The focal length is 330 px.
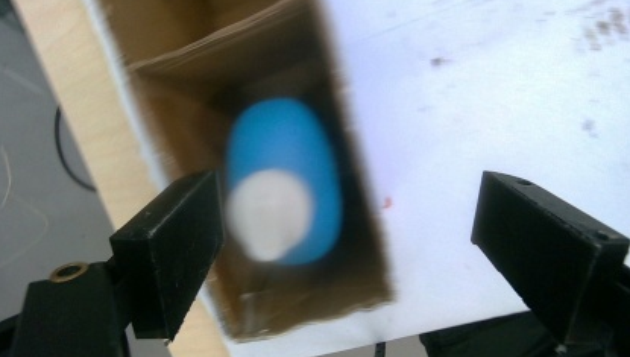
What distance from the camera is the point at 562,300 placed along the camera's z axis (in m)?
0.07

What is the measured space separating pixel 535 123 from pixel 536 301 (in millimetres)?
268

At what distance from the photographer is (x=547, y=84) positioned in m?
0.28

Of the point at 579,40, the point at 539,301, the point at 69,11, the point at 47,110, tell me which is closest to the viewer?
the point at 539,301

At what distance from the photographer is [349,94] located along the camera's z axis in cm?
30.5

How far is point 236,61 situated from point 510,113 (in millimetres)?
241

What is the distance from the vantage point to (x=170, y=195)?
0.08 m

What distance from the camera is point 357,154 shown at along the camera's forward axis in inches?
12.38

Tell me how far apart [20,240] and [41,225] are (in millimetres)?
113

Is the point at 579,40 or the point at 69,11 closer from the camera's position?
the point at 579,40

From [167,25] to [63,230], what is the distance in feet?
4.12

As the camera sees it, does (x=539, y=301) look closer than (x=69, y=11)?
Yes

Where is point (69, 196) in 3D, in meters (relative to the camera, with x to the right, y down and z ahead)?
(-0.839, 0.062, 1.117)

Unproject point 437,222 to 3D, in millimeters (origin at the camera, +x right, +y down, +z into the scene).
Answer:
(119, 43, 318)

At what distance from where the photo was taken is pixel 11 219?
116.3cm

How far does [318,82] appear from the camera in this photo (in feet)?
1.00

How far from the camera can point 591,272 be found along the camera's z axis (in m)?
0.06

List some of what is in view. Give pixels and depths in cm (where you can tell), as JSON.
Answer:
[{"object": "white mat", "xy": [466, 110], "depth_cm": 29.6}, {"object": "bottle", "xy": [287, 178]}]
